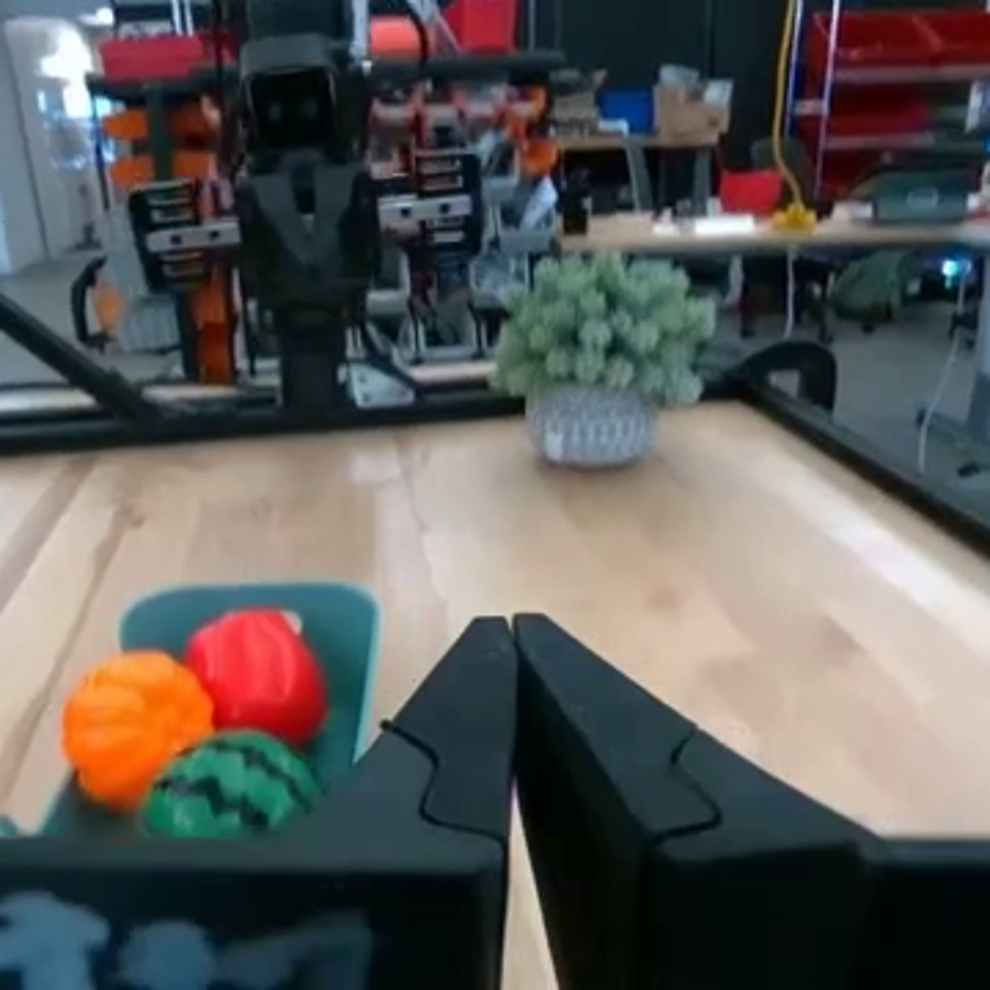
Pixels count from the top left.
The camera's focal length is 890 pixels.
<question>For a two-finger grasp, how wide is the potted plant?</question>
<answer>about 13.3 centimetres</answer>
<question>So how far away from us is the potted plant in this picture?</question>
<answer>about 56.6 centimetres</answer>
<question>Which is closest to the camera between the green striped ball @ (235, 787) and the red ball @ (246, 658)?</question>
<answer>the green striped ball</answer>
